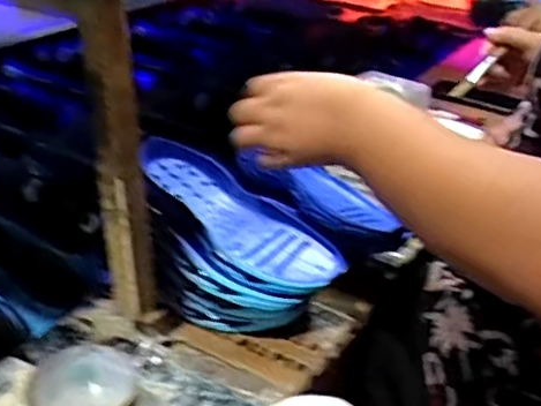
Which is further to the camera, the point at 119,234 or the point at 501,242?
the point at 119,234

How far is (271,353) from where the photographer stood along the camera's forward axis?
58.1 cm

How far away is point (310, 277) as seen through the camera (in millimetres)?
569

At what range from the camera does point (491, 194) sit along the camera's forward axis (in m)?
0.38

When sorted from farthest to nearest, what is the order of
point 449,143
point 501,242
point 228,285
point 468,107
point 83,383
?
point 468,107
point 228,285
point 83,383
point 449,143
point 501,242

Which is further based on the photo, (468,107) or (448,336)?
(468,107)

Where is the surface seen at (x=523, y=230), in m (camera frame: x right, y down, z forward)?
(0.137, 0.015, 0.363)

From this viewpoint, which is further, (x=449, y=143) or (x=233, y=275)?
(x=233, y=275)

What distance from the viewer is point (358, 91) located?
17.50 inches

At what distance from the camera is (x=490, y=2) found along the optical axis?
28.35 inches

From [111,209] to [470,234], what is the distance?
260 millimetres

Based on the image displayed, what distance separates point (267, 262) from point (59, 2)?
263 mm

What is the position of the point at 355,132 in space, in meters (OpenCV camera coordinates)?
(0.057, -0.047, 0.447)

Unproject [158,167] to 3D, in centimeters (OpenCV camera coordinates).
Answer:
(-10.2, -3.2, 62.0)

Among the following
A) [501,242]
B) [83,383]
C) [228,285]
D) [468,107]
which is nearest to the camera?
[501,242]

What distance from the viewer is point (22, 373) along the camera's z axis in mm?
552

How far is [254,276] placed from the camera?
0.57m

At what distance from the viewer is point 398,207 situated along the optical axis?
44.2 centimetres

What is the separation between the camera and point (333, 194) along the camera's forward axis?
657 millimetres

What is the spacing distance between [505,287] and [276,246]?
9.36 inches

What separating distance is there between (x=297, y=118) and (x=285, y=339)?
21.0cm

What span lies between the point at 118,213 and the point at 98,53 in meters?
0.12

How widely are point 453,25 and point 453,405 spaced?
49.6cm
